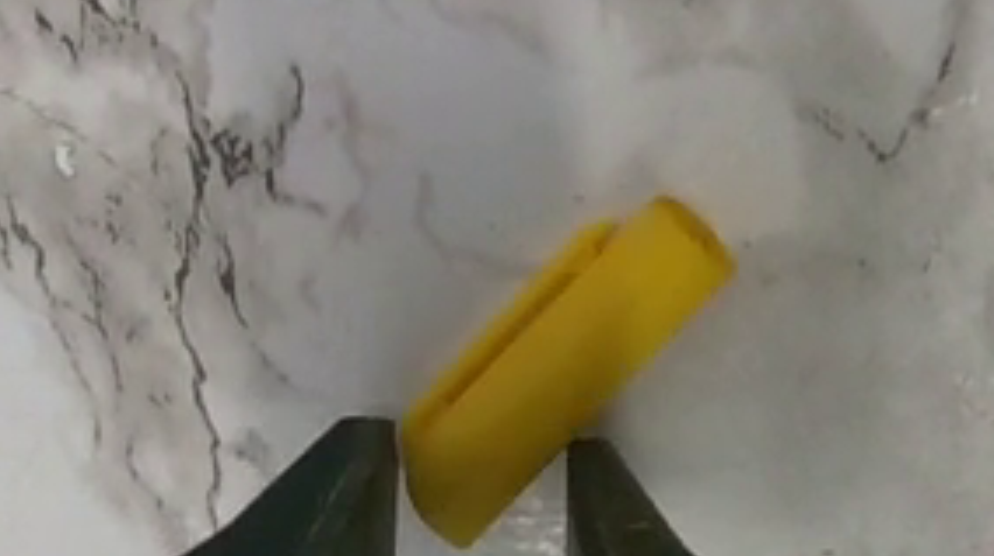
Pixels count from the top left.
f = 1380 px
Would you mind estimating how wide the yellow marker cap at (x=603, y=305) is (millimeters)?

Maybe 14 millimeters.

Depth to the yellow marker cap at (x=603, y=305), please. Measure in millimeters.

Its depth is about 140 millimeters.

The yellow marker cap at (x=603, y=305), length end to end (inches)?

That's around 1.7 inches.

